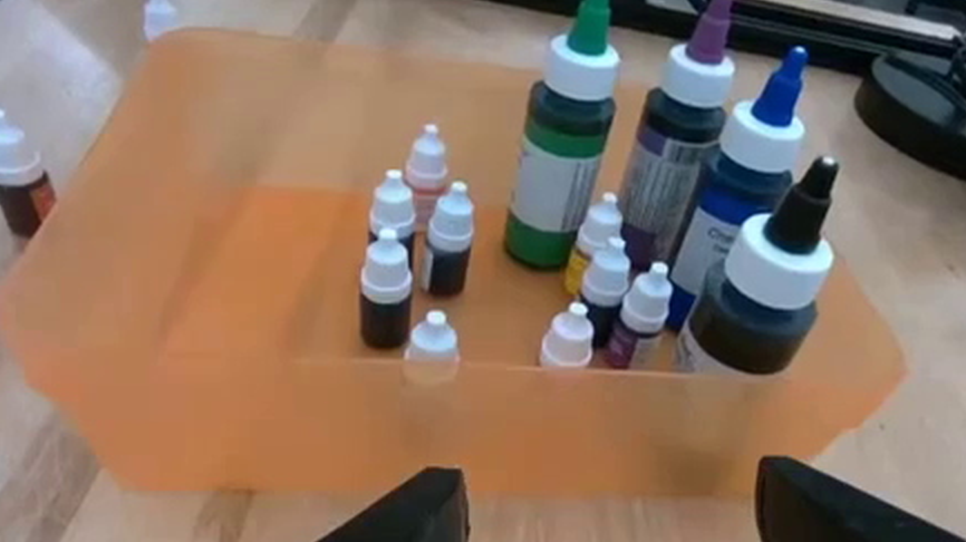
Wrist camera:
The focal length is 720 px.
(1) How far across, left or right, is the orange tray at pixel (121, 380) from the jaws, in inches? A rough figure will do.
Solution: Left by 5 in.
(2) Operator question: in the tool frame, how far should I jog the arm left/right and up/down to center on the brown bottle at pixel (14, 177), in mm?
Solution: Left by 208 mm, up by 27 mm.
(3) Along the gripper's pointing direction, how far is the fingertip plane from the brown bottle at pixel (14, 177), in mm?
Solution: 177 mm.
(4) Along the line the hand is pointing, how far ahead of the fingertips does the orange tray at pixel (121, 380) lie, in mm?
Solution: 68 mm.
